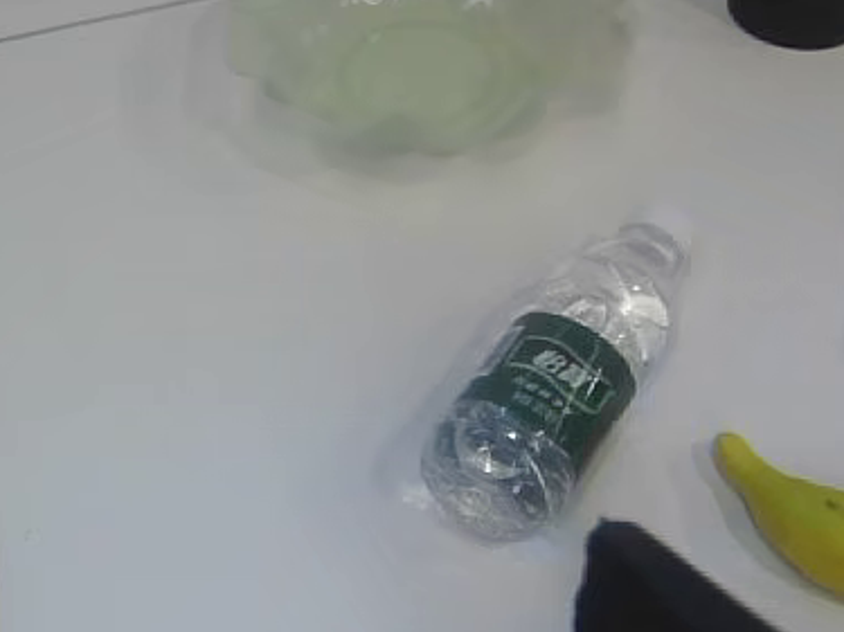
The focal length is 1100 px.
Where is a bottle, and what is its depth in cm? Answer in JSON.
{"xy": [516, 439], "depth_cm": 44.2}
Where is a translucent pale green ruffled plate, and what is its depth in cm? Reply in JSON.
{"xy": [410, 12], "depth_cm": 68.0}
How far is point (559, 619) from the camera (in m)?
0.45
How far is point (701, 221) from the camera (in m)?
0.57
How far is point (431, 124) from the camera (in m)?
0.62
